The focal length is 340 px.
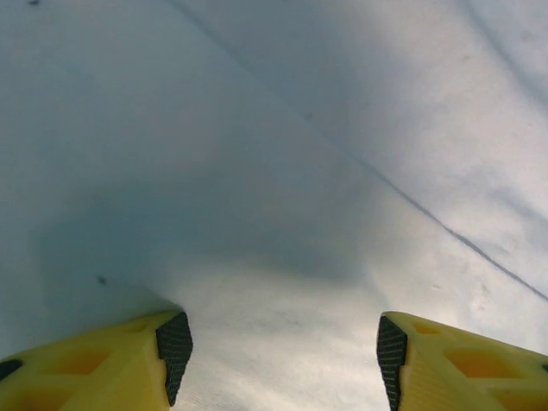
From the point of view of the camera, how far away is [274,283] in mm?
101

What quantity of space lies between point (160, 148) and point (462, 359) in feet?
0.27

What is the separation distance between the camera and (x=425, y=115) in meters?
0.11

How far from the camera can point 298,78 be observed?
0.289ft

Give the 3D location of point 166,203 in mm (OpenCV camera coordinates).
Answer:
(-27, -1, 83)

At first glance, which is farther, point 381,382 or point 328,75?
point 381,382

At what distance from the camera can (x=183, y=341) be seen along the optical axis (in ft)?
0.31

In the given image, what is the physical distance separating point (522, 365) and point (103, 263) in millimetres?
91

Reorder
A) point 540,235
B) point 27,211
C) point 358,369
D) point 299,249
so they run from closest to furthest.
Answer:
point 27,211
point 299,249
point 358,369
point 540,235

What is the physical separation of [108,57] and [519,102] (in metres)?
0.13

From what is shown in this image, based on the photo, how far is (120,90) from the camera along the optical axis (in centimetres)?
7.4

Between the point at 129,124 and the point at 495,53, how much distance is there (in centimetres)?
11.7

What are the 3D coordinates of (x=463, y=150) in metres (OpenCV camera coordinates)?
(0.066, -0.019, 0.116)

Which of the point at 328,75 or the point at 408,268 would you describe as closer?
the point at 328,75

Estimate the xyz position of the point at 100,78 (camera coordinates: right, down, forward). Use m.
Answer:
(-0.038, -0.028, 0.072)

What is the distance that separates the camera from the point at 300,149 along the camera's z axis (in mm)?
93

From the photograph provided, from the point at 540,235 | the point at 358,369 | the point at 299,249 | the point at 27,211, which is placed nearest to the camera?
the point at 27,211

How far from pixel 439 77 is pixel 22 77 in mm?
111

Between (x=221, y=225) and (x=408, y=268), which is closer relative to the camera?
(x=221, y=225)

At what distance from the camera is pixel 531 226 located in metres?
0.14

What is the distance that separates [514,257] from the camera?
14.1 cm

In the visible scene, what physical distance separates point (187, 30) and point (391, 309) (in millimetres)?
109

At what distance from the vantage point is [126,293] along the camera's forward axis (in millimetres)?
85
